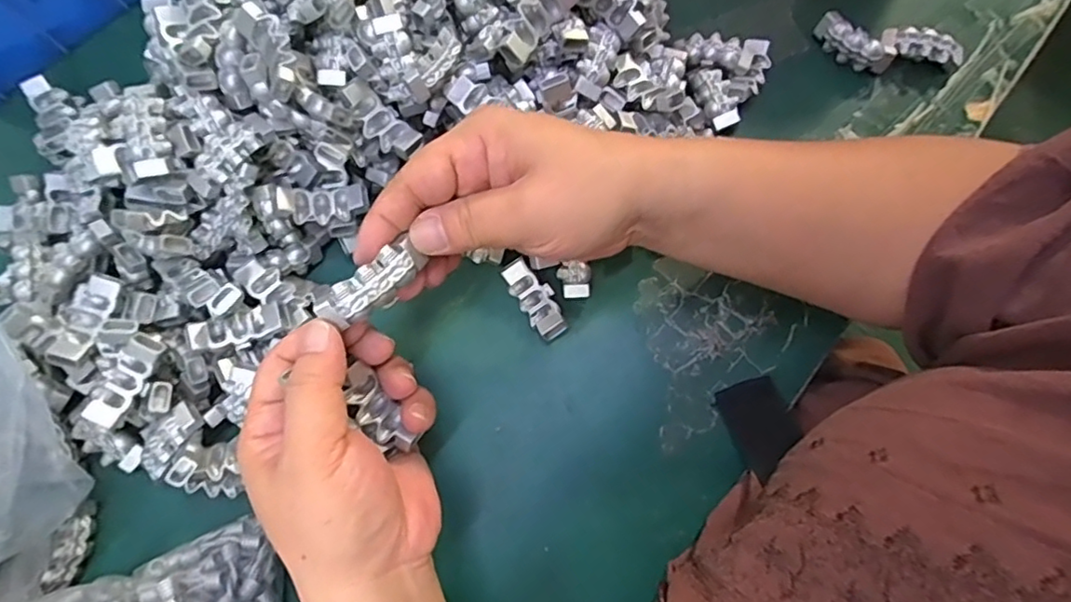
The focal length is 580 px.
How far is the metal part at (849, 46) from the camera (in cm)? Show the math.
Edge pixels: (817, 23), (885, 68)
True size ~ 5.1 cm
Apparent size = sqrt((885 - 817)**2 + (68 - 23)**2) = 82 px
Depth = focal length * true size / apparent size = 580 * 5.1 / 82 = 36.1 cm
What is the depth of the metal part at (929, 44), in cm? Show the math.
Edge pixels: (895, 38), (964, 52)
True size ~ 4.3 cm
Apparent size = sqrt((964 - 895)**2 + (52 - 38)**2) = 70 px
Depth = focal length * true size / apparent size = 580 * 4.3 / 70 = 35.6 cm
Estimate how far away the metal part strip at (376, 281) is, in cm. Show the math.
Edge pixels: (327, 321), (418, 251)
True size ~ 4.6 cm
Apparent size = sqrt((418 - 327)**2 + (321 - 251)**2) = 115 px
Depth = focal length * true size / apparent size = 580 * 4.6 / 115 = 23.2 cm
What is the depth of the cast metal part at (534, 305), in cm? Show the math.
Edge pixels: (512, 261), (560, 335)
True size ~ 4.9 cm
Apparent size = sqrt((560 - 512)**2 + (335 - 261)**2) = 88 px
Depth = focal length * true size / apparent size = 580 * 4.9 / 88 = 32.3 cm
